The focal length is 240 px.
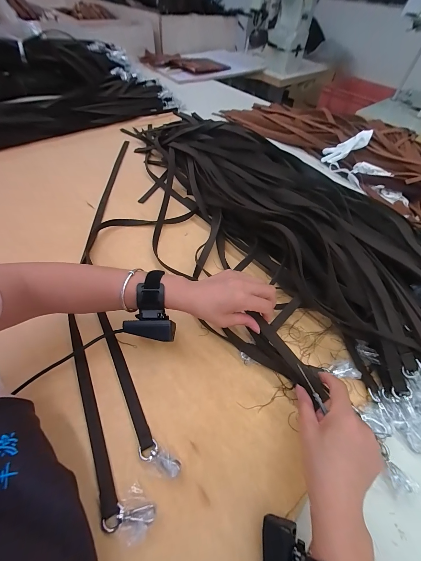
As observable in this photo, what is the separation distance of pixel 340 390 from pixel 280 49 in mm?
1814

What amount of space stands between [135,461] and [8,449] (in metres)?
0.141

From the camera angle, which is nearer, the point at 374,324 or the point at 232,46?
the point at 374,324

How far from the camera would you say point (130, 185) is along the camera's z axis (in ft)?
2.091

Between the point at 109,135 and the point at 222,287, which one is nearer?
the point at 222,287

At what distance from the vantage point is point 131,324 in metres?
0.336

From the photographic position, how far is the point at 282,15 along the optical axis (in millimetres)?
1286

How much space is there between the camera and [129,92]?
3.003 ft

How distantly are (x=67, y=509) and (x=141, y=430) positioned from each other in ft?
0.333

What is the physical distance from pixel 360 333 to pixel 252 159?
0.439 m

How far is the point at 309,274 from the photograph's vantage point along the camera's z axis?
1.309 ft

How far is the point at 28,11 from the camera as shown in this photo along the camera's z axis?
118.0 centimetres

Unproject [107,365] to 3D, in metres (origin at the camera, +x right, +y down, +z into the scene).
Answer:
(-0.154, 0.126, 0.356)

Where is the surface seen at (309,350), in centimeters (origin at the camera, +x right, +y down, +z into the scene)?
(16.1, 11.3, 38.6)

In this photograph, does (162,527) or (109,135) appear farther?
(109,135)

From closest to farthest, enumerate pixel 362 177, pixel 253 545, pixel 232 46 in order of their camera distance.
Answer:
pixel 253 545, pixel 362 177, pixel 232 46

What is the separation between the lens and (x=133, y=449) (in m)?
0.294

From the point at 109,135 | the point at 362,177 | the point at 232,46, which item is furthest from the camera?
the point at 232,46

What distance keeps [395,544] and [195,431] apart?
246mm

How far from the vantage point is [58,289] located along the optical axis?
0.995 feet

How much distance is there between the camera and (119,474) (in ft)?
0.908

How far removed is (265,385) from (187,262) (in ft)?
0.895

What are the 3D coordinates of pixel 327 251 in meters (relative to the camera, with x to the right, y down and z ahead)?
(0.187, -0.047, 0.383)
